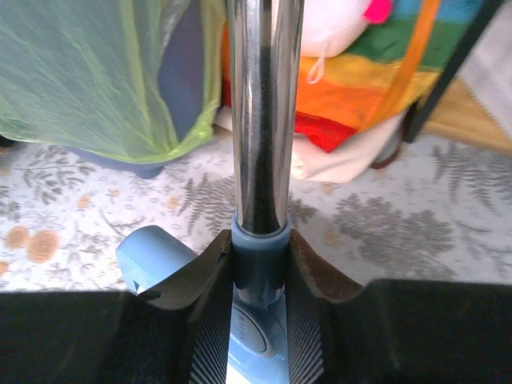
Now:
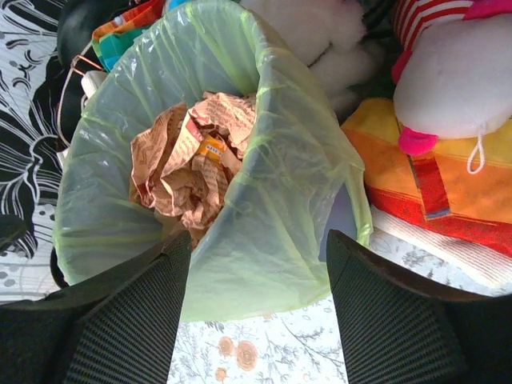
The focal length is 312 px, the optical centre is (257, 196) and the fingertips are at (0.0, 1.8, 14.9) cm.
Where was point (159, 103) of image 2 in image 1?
out of view
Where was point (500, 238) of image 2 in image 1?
[317, 130]
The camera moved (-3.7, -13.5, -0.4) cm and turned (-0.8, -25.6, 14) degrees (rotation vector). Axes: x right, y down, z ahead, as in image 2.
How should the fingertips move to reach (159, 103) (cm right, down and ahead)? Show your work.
In image 1: out of view, so can't triangulate
Depth by eye: about 32.4 cm
Right of the camera = (x - centre x) * depth / focal length = (159 - 257) * 32.4 / 312 = -10.2 cm
Down from the camera = (y - centre y) * depth / focal length = (103 - 196) * 32.4 / 312 = -9.7 cm
From the fingertips = (right, down, depth) - fingertips = (-10.2, -9.7, 32.4) - (0.0, 1.8, 14.9) = (-10.2, -11.5, 17.5) cm
Between the fingers? no
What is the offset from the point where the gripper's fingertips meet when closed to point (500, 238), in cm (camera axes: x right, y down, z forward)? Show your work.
In image 1: (317, 130)
Lens distortion: small
Corrected for the turn = (317, 130) rotated by (0.8, 25.6, -14) degrees = (462, 77)
Shift in y = 77 - 238 = -161 px
Pixels from centre = 77 - 196 = -119 px
Depth = (focal length * move down - pixels from centre * move ahead) / shift = (312 * (-13.5) - (-119) * (-0.4)) / (-161) = (-4212 - 47.6) / (-161) = -4259.6 / (-161) = 26.5 cm
Right of the camera: about 21.0 cm
Down from the camera: about 3.7 cm
From the fingertips = (right, down, depth) - fingertips = (21.0, 3.7, 26.5) - (0.0, 1.8, 14.9) = (21.0, 1.9, 11.6) cm
Between the fingers? no
